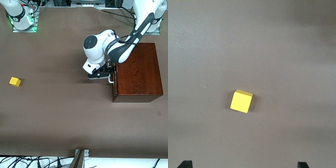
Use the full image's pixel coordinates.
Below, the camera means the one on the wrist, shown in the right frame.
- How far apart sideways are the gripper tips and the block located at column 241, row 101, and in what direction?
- Left by 1.3 inches.
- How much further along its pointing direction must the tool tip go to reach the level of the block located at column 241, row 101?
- 13.1 inches.
